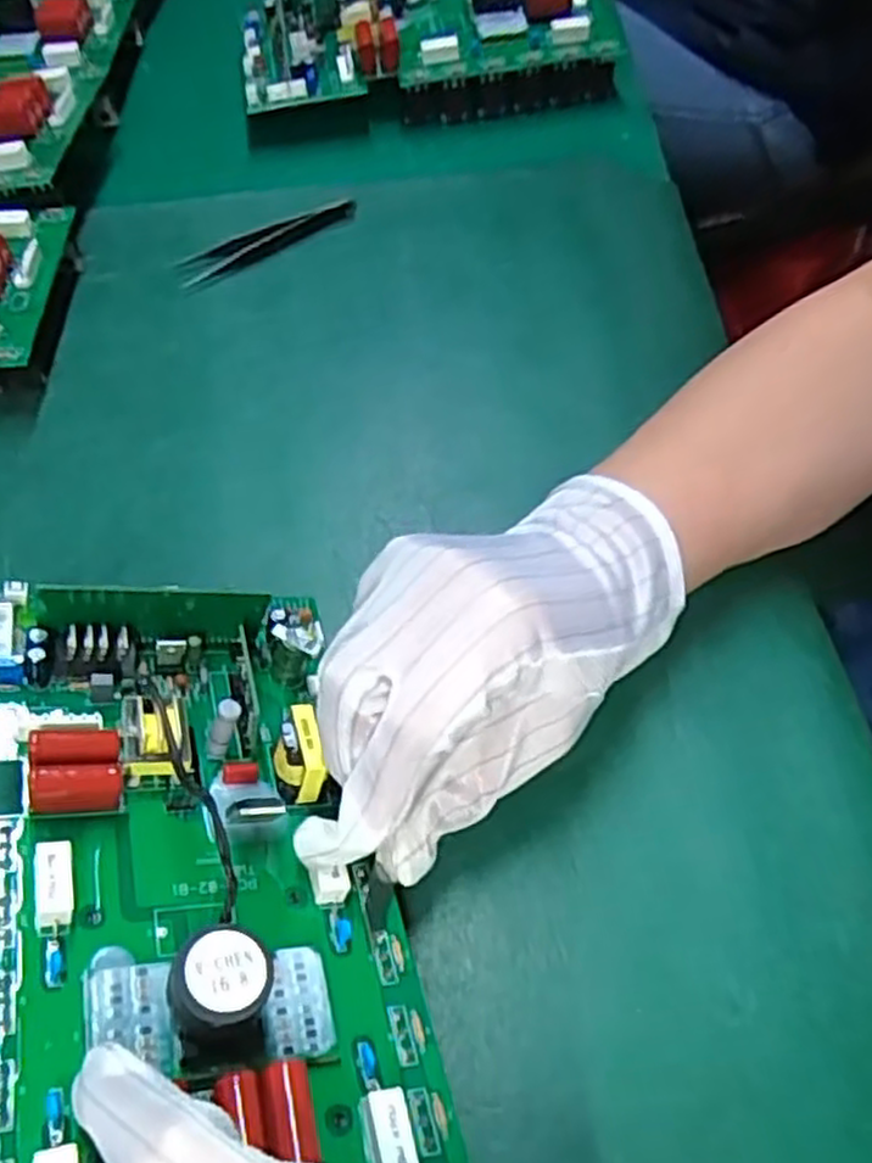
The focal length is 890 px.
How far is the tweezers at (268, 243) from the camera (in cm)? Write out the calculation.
Edge pixels: (182, 280), (355, 203)
True size parallel to the image plane: about 10.7 cm
Size in pixels = sqrt((355 - 182)^2 + (280 - 203)^2) = 189 px
Depth = focal length * true size / size in pixels = 890 * 10.7 / 189 = 50.4 cm
